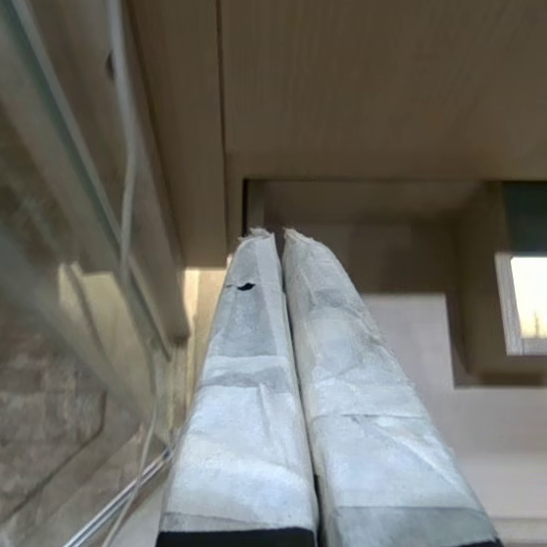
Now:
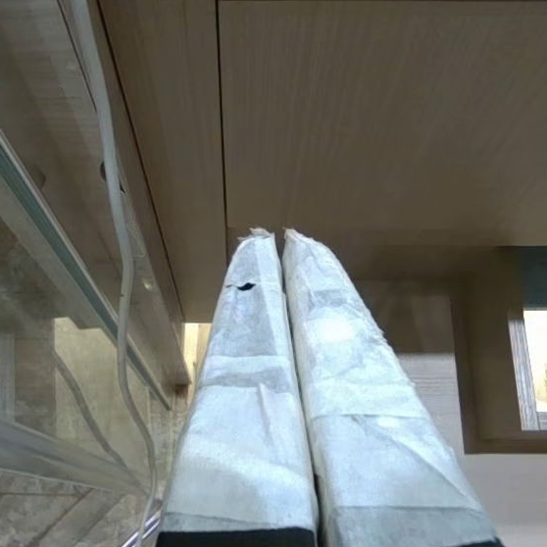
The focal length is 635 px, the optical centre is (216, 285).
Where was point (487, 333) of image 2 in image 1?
[476, 272]
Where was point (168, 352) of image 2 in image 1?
[170, 297]
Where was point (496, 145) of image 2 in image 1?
[476, 57]
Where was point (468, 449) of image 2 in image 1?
[457, 382]
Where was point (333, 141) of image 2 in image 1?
[323, 53]
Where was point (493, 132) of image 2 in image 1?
[472, 42]
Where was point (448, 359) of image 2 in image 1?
[438, 297]
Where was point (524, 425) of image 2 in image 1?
[510, 350]
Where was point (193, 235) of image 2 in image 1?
[192, 165]
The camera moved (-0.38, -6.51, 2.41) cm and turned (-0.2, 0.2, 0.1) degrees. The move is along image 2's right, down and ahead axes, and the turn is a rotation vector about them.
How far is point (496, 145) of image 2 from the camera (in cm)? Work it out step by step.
Match in image 1: (476, 57)
Lens distortion: small
With the camera's turn undone = (476, 57) rotated by (0.2, -0.2, -0.1) degrees = (473, 54)
Parallax in y = 54 − 145 = -91 px
Pixels from centre = 54 − 285 = -231 px
Depth = (focal length × move down − pixels from centre × move ahead) ÷ parallax = (635 × (-6.51) − (-231) × 2.41) ÷ (-91) = (-4133.85 − (-556.71)) ÷ (-91) = -3577.14 ÷ (-91) = 39.3 cm
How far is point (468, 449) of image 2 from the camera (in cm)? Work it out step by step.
Match in image 1: (457, 382)
Lens distortion: small
With the camera's turn undone = (457, 382) rotated by (0.2, -0.2, -0.1) degrees = (455, 379)
Parallax in y = 379 − 449 = -70 px
Pixels from centre = 379 − 285 = 94 px
Depth = (focal length × move down − pixels from centre × move ahead) ÷ parallax = (635 × (-6.51) − 94 × 2.41) ÷ (-70) = (-4133.85 − 226.54) ÷ (-70) = -4360.39 ÷ (-70) = 62.3 cm
